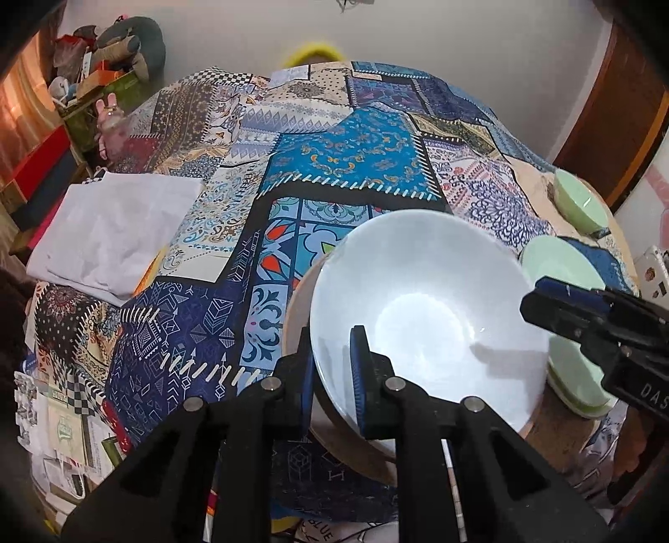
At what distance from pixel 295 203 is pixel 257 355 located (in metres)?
0.14

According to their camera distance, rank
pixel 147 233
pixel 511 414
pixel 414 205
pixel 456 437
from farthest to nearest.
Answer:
pixel 147 233
pixel 414 205
pixel 511 414
pixel 456 437

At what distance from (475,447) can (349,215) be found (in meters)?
0.21

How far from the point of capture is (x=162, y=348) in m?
0.15

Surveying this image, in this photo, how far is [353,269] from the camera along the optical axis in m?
0.13

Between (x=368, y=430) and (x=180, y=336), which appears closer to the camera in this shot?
(x=368, y=430)

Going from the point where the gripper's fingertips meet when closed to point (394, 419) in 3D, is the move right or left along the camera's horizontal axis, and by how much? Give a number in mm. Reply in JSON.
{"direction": "right", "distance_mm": 17}

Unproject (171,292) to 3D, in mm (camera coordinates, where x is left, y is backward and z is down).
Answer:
(132, -177, 18)

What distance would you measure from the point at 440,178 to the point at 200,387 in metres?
0.34

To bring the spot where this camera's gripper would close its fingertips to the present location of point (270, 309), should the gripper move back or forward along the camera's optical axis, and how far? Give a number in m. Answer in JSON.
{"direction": "forward", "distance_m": 0.038}

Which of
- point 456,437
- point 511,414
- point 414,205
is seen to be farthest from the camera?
point 414,205

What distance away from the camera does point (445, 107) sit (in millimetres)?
517

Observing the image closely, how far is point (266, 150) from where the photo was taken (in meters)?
0.41

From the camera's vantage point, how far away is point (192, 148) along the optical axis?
542mm

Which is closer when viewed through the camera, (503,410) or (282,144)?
(503,410)

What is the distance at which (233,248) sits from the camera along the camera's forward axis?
8.91 inches

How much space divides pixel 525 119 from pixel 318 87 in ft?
6.07

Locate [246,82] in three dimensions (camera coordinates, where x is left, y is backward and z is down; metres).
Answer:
(0.281, -0.616, -0.591)

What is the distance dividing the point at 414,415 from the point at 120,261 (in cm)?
49.7

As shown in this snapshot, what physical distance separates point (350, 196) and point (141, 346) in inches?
9.33

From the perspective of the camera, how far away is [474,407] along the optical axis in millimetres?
61

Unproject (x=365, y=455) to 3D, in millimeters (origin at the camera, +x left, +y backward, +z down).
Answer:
(-12, -84, 76)

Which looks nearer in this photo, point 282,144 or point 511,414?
point 511,414

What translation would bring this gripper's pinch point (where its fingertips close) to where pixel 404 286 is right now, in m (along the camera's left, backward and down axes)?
(-0.042, -0.023, -0.025)

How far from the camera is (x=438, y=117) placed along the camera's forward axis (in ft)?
1.62

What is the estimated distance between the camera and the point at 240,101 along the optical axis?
0.58 meters

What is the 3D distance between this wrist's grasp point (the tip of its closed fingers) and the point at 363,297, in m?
0.03
